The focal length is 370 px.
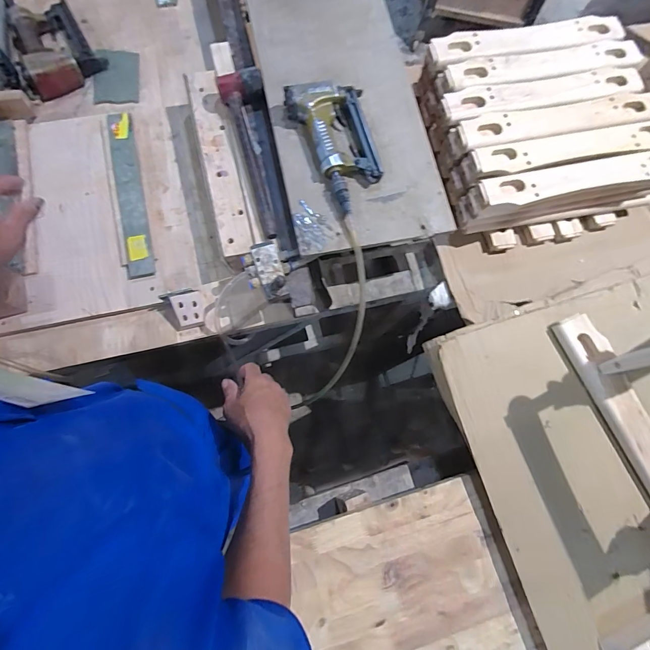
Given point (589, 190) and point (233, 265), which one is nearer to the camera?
point (233, 265)

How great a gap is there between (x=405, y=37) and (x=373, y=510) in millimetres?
2274

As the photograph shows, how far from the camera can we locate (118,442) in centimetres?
31.4

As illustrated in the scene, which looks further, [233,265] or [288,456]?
[233,265]

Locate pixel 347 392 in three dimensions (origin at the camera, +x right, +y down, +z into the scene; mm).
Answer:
(99, 293, 1591)

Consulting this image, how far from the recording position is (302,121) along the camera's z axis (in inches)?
26.13

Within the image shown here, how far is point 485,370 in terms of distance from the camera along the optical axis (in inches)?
28.52

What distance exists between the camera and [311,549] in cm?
65.4

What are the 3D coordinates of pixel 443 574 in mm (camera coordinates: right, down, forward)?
(214, 449, 663)

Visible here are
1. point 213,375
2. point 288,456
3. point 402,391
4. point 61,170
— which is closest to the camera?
point 288,456

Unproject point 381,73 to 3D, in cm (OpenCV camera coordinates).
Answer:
(11.3, -49.9, 73.2)

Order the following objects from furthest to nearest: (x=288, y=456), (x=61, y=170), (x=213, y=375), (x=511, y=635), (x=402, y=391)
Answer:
1. (x=402, y=391)
2. (x=213, y=375)
3. (x=61, y=170)
4. (x=511, y=635)
5. (x=288, y=456)

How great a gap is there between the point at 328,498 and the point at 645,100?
115.4 cm

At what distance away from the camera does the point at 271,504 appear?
0.425 metres

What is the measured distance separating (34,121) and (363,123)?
28.18 inches

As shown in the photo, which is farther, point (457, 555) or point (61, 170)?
point (61, 170)

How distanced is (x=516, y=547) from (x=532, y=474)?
0.134 meters

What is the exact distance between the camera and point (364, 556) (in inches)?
26.01

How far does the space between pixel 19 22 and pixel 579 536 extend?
5.272ft

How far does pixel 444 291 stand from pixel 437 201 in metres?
0.267

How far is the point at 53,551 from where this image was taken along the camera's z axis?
0.203 meters

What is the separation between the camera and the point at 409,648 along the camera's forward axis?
0.629 meters

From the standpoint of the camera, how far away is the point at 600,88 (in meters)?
0.851
